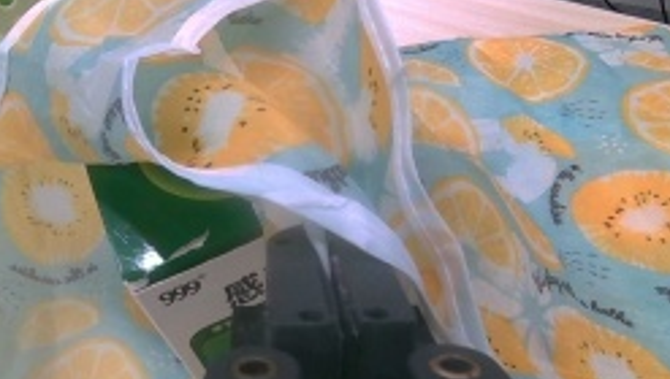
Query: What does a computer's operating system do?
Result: It manages the computer's hardware and lets other programs run on it.
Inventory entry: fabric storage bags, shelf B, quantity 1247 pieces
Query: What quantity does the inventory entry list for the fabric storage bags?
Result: 1247 pieces
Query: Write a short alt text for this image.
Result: Close-up of a robot gripper at a fruit-print fabric bag and a printed box.
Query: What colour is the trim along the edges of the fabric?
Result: The trim is white.
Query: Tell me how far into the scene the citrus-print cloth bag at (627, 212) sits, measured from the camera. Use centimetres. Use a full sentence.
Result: From the viewpoint of this photo, the citrus-print cloth bag at (627, 212) is 22.5 centimetres away.
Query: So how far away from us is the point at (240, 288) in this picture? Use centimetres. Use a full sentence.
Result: The picture puts the point at (240, 288) at a depth of 13.7 centimetres.
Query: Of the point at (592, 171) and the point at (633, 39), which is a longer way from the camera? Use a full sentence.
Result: Between the point at (633, 39) and the point at (592, 171), the one that lies farther from the camera is the point at (633, 39).
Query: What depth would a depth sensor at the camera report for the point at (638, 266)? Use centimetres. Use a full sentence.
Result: The point at (638, 266) is at a depth of 21.1 centimetres.
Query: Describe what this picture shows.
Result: A dark gripper reaches toward a thin, fruit-patterned fabric item with white edging, with a green and white box partly visible beside it on a light surface.
